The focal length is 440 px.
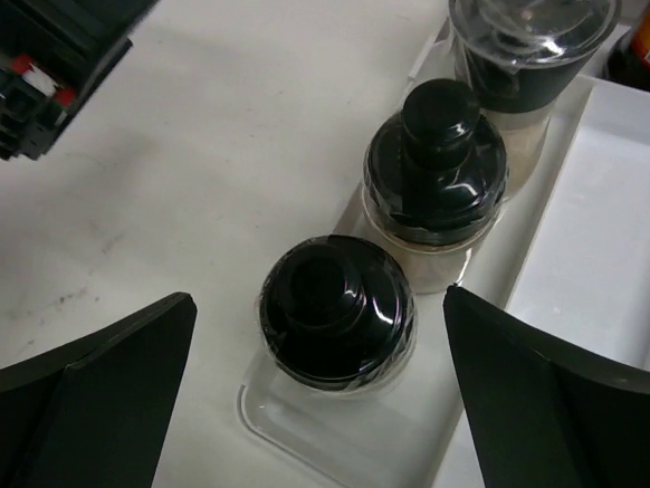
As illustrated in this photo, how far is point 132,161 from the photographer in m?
0.340

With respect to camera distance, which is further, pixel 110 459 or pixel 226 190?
pixel 226 190

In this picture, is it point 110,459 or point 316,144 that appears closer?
point 110,459

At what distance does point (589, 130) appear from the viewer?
0.928 feet

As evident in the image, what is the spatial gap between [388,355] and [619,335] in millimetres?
164

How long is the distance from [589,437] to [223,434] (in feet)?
0.773

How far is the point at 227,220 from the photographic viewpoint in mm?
308

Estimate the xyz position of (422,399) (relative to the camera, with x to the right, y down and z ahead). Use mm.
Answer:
(55, 88, 247)

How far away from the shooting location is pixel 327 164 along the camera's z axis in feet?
1.018

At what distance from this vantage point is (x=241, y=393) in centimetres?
26.6

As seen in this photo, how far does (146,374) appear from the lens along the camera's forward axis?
11.3 centimetres

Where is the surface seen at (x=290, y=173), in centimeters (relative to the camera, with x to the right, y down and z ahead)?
(-2.4, -5.0, 31.3)

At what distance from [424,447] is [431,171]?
0.158m

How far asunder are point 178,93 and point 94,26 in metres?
0.229

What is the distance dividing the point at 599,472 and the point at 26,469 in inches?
3.48

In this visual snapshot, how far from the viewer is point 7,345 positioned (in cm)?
30.3

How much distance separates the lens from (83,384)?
0.085 meters

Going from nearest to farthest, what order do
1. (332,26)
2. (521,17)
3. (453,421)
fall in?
1. (521,17)
2. (453,421)
3. (332,26)

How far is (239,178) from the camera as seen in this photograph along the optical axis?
0.318 metres

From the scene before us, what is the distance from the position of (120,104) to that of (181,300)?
288mm

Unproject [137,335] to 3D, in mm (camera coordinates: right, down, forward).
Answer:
(-46, 22, 108)

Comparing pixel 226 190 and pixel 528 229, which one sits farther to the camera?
pixel 226 190

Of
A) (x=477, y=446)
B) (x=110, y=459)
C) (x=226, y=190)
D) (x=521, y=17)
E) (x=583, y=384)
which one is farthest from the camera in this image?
(x=226, y=190)
